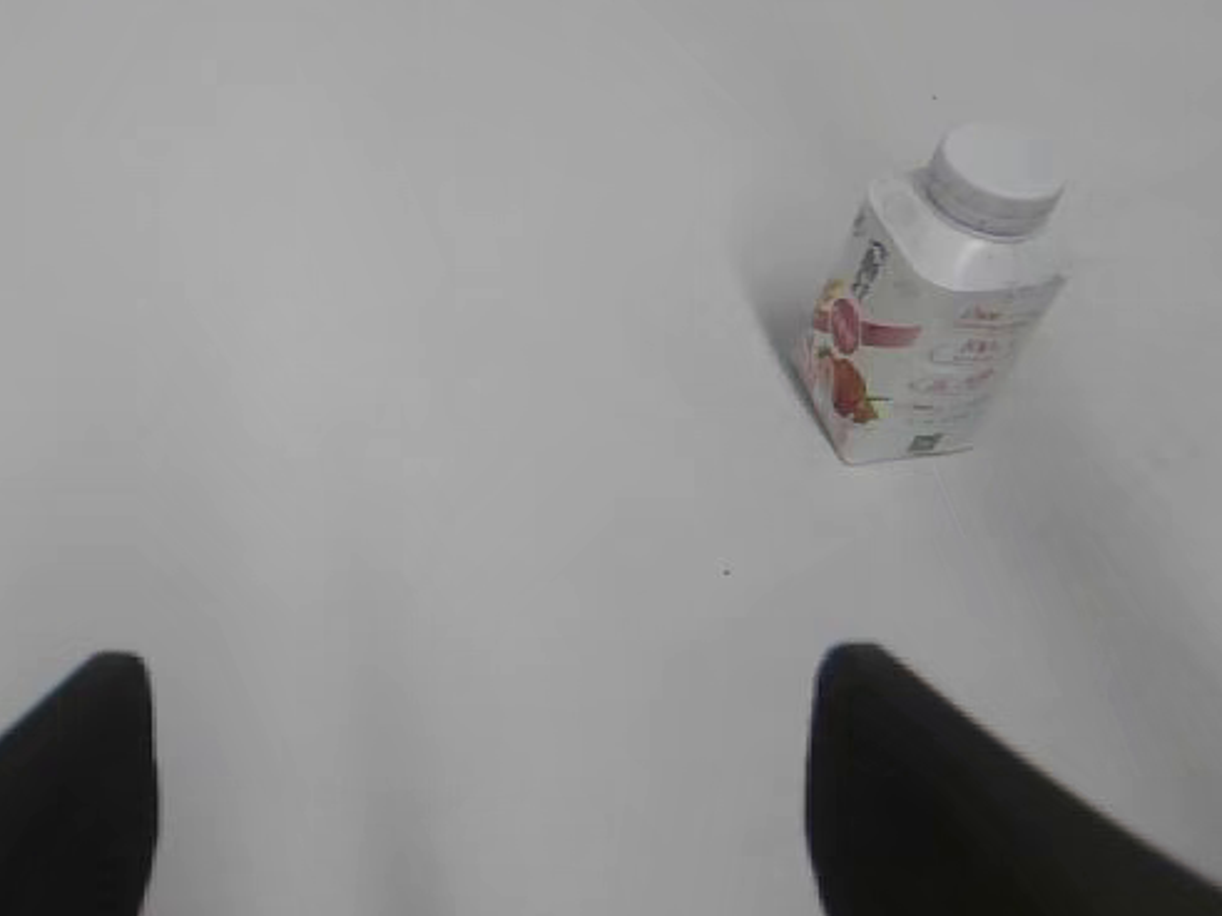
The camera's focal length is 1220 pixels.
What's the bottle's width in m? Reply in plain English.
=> That'd be about 0.044 metres.
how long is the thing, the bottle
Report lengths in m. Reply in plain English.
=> It measures roughly 0.090 metres.
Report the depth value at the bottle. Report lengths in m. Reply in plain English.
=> Around 0.280 metres.
